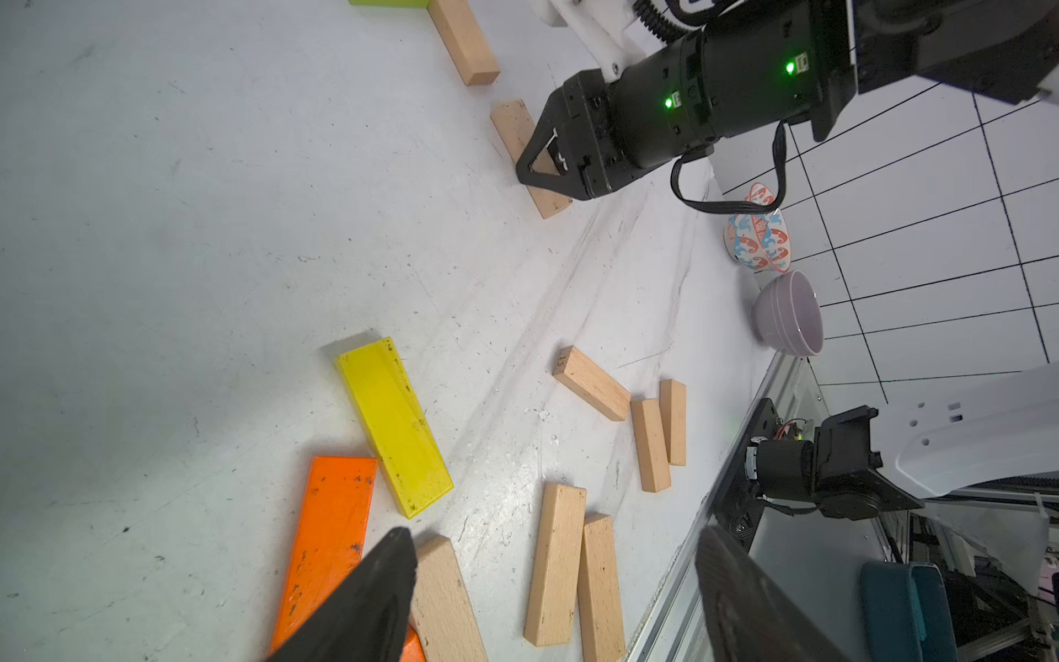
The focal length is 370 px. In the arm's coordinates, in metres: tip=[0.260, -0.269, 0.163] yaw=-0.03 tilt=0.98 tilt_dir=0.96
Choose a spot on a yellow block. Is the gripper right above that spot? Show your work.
Yellow block: pixel (394, 427)
Spot straight below the gripper: (381, 496)
Error right in the picture ≈ -0.001 m
Error up in the picture ≈ 0.034 m
Picture right, in the arm's axes = (cos(yaw), sin(yaw)) = (cos(-0.03), sin(-0.03)) = (1.000, -0.030)
Picture up, in the arm's axes = (-sin(yaw), cos(yaw)) = (0.030, 1.000)
Move = error right · picture right + error up · picture up = -0.001 · (1.000, -0.030) + 0.034 · (0.030, 1.000) = (0.000, 0.034) m
Goal = tip + move = (0.260, -0.269) + (0.000, 0.034) = (0.260, -0.235) m
Distance to move = √(0.000² + 0.034²) = 0.034 m
Lined up (within 0.02 m)? 0.034 ≥ 0.02, so no
